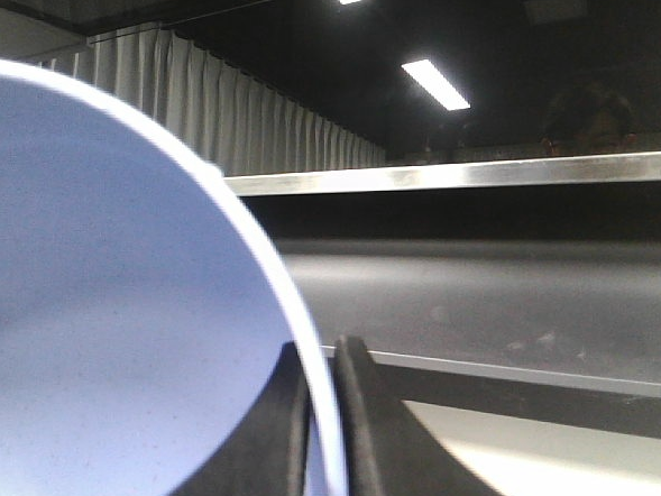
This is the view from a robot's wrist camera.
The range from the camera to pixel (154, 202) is 15.2 centimeters.
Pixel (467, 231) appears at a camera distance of 38.7 centimeters.
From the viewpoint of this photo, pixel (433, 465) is 7.1 centimeters away.
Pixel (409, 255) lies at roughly 40.0 centimeters from the camera.
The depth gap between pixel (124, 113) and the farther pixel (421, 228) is 29.6 centimeters.
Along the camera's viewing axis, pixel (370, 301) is 38.5 centimeters out.
